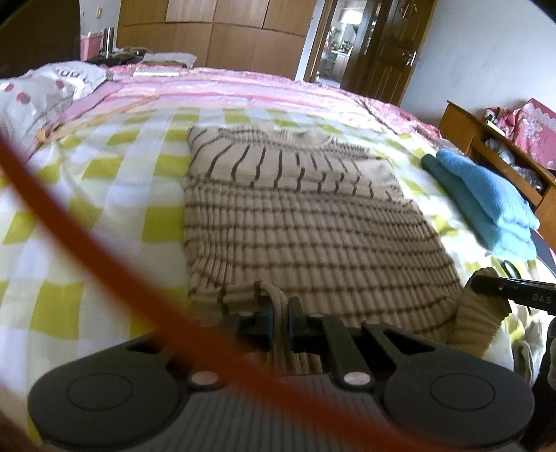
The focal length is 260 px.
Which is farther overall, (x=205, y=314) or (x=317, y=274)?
(x=317, y=274)

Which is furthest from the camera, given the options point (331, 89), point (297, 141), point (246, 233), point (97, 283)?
point (331, 89)

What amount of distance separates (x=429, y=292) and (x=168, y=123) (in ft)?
1.699

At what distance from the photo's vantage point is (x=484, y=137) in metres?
1.188

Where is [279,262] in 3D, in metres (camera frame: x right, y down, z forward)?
(0.000, 0.019, 0.250)

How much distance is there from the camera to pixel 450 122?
1402mm

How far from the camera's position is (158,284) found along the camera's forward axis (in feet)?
0.686

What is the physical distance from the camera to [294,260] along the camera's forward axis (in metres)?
0.256

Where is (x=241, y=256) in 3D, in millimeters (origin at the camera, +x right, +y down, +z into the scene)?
(-37, 14, 246)

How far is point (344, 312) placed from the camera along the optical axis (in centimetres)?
22.7

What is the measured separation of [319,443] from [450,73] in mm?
2772

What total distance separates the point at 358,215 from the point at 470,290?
0.173 metres

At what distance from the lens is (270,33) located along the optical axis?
1694 mm

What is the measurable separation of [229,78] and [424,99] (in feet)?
6.899

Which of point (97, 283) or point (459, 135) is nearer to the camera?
point (97, 283)

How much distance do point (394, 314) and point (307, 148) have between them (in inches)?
13.14

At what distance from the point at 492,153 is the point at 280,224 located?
1.600m

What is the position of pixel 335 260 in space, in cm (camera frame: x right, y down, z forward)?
(5.8, 1.9, 26.7)

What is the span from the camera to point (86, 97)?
48.7 cm

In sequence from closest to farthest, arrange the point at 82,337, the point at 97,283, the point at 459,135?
1. the point at 82,337
2. the point at 97,283
3. the point at 459,135

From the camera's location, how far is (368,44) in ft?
8.171

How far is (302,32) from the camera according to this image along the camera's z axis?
5.684 feet

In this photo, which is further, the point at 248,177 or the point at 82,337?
the point at 248,177
